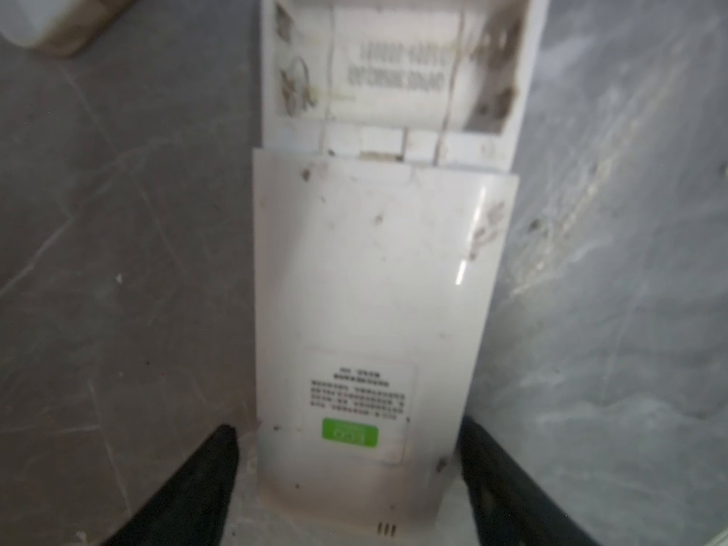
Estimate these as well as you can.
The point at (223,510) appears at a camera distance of 3.3 inches.
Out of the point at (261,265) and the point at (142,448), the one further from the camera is the point at (142,448).
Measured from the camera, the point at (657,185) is 2.9 inches away.
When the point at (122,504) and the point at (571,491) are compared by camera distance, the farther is the point at (122,504).
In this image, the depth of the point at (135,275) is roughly 3.8 inches.
